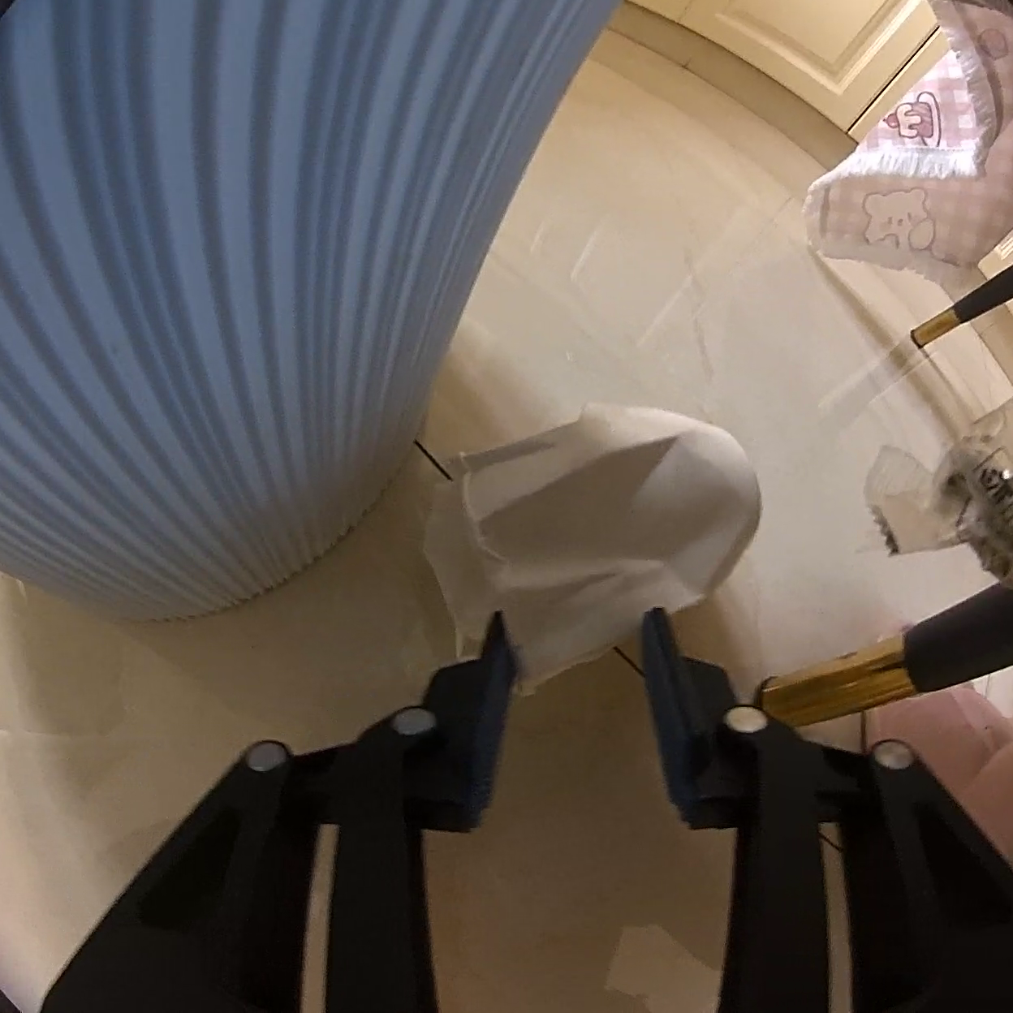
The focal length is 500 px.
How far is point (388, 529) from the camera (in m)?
0.142
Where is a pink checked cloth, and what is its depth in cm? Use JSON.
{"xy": [929, 178], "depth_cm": 23.1}
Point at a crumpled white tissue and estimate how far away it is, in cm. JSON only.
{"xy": [597, 519], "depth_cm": 12.0}
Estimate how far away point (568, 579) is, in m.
0.117
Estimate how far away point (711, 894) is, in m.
0.125
